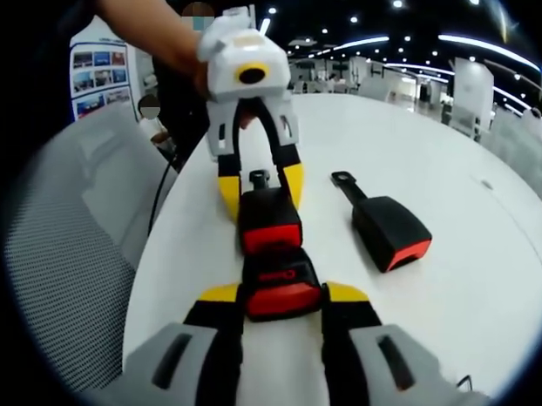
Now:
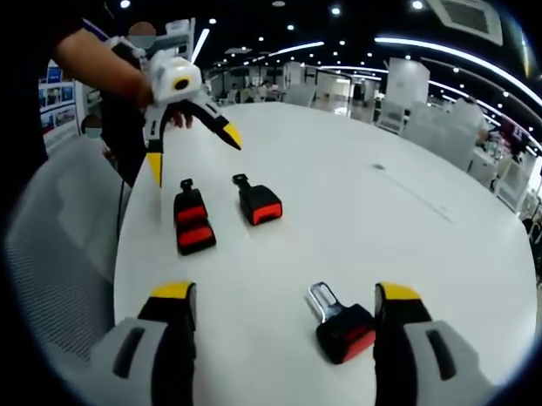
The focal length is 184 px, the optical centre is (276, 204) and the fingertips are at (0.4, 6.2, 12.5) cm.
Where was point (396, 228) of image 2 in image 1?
out of view
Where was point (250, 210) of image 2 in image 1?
[388, 248]
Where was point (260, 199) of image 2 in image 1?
[401, 232]
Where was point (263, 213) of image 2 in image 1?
[406, 254]
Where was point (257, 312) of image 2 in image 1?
out of view
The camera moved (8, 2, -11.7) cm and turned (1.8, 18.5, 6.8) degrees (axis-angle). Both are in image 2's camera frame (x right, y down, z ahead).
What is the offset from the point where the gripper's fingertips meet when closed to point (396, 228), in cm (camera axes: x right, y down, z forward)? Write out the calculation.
Match in image 1: out of view, so can't triangulate
Depth: about 26.1 cm
Right of the camera: about 20.1 cm
Down from the camera: about 4.0 cm
From the fingertips = (right, down, depth) - fingertips = (20.1, 4.0, 26.1) - (0.4, 6.2, 12.5) = (19.7, -2.2, 13.6) cm
Between the fingers? no
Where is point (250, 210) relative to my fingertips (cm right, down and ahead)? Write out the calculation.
Match in image 1: (388, 248)
Lens distortion: too large to triangulate
Depth: about 24.9 cm
Right of the camera = (x - centre x) * depth / focal length = (250 - 276) * 24.9 / 184 = -3.5 cm
Down from the camera = (y - centre y) * depth / focal length = (210 - 204) * 24.9 / 184 = 0.8 cm
From the fingertips = (right, down, depth) - fingertips = (-3.5, 0.8, 24.9) - (0.4, 6.2, 12.5) = (-3.9, -5.4, 12.4) cm
Between the fingers? no
